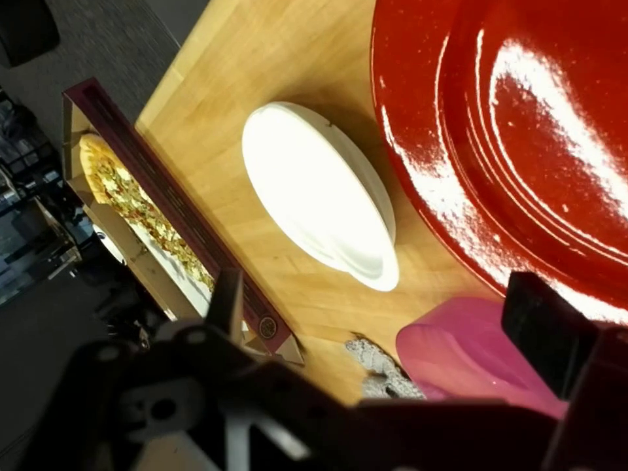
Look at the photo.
**Question:** What distance separates point <514, 362> from the camera (inches)?
**Answer:** 13.4 inches.

**Question:** Estimate the distance between the camera and point <338, 95>. Use inches.
**Answer:** 12.2 inches.

**Question:** What's the range from the camera to point <46, 23> (inches)?
**Answer:** 117.5 inches.

**Question:** Checking: how far is point <417, 264> from my camera right now (inches)?
**Answer:** 14.4 inches.

**Question:** Where along the depth axis is point <11, 61>, counting from the camera (inches)?
**Answer:** 115.1 inches.

**Question:** Looking at this photo, would you say point <171, 31> is nearer to the camera than point <228, 438>? Write 1 for yes and 0 for no.
**Answer:** 0

